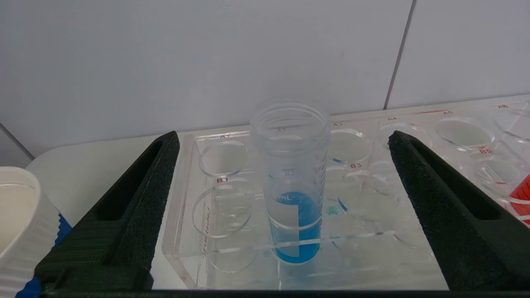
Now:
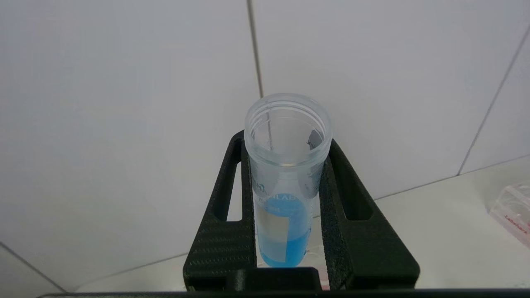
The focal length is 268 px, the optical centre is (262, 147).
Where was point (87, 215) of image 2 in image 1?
out of view
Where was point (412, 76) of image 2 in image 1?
out of view
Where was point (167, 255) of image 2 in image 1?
[179, 129]
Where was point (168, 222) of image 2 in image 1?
[187, 45]
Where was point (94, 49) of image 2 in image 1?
out of view
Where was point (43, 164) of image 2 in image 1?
out of view
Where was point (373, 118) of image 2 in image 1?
out of view
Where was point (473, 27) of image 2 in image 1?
out of view
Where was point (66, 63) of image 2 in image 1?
out of view
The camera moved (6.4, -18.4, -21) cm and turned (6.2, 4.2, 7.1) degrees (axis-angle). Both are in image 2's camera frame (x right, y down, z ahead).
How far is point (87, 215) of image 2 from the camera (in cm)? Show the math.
Same point in image 1: out of view, so can't triangulate
Depth by eye ≈ 41.2 cm
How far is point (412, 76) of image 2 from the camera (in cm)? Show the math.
Same point in image 1: out of view, so can't triangulate
Depth by eye ≈ 39.5 cm
